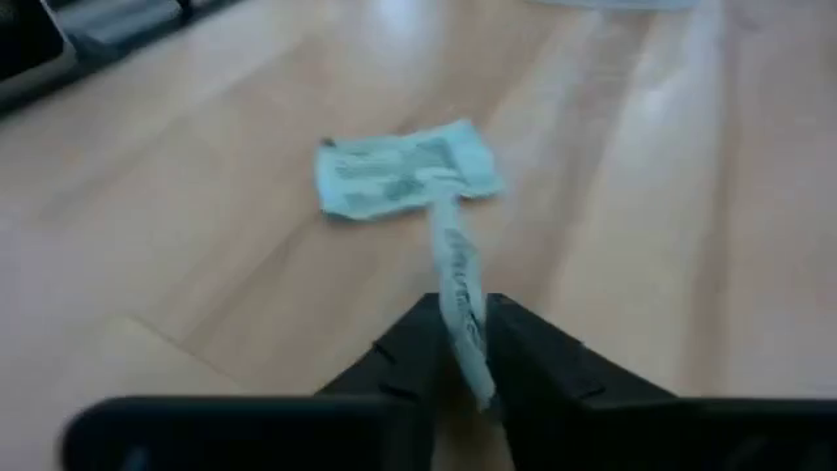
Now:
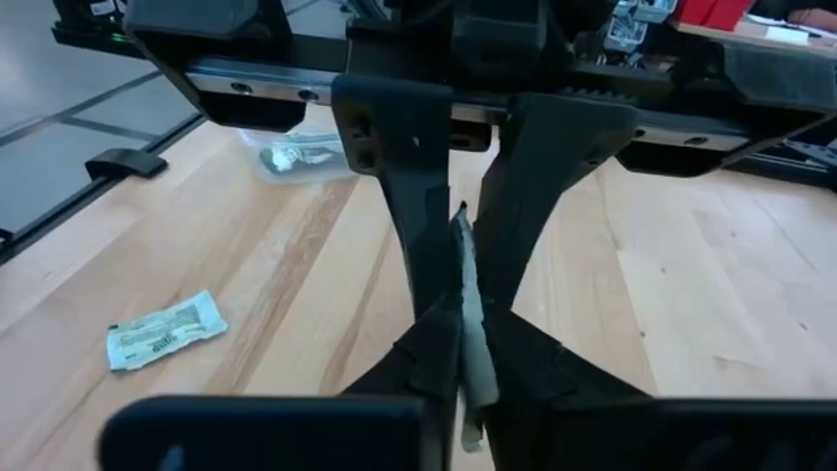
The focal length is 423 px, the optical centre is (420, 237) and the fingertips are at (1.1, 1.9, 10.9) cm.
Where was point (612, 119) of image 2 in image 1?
out of view
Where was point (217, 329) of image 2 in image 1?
[486, 187]
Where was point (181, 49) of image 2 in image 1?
out of view
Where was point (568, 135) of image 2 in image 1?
out of view
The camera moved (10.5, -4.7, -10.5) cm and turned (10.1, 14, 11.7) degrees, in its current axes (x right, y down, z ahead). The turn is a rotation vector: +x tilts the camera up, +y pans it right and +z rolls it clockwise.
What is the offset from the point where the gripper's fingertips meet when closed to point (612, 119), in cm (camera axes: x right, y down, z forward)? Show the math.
In image 1: out of view, so can't triangulate
Depth by eye ≈ 10.9 cm
Right of the camera = (x − centre x) × depth ÷ focal length = (612 − 420) × 10.9 ÷ 423 = 4.9 cm
Down from the camera = (y − centre y) × depth ÷ focal length = (119 − 237) × 10.9 ÷ 423 = -3.0 cm
Offset = (right, down, depth) − fingertips = (4.9, -3.0, 10.9) − (1.1, 1.9, 10.9) = (3.8, -4.9, 0.0) cm
Between the fingers? no
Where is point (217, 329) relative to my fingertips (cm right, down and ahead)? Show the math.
In image 1: (486, 187)
Lens distortion: small
Without the rotation = (486, 187) rotated by (-10.1, -14, -11.7) degrees = (379, 260)
Parallax in x = 379 − 217 = 162 px
Pixels from centre = 379 − 420 = -41 px
Depth = (focal length × move right − pixels from centre × move ahead) ÷ parallax = (423 × 10.5 − (-41) × (-10.5)) ÷ 162 = (4441.5 − 430.5) ÷ 162 = 4011 ÷ 162 = 24.8 cm
Right of the camera = (x − centre x) × depth ÷ focal length = (217 − 420) × 24.8 ÷ 423 = -11.9 cm
Down from the camera = (y − centre y) × depth ÷ focal length = (329 − 237) × 24.8 ÷ 423 = 5.4 cm
Offset = (right, down, depth) − fingertips = (-11.9, 5.4, 24.8) − (1.1, 1.9, 10.9) = (-13.0, 3.5, 13.9) cm
Between the fingers? no
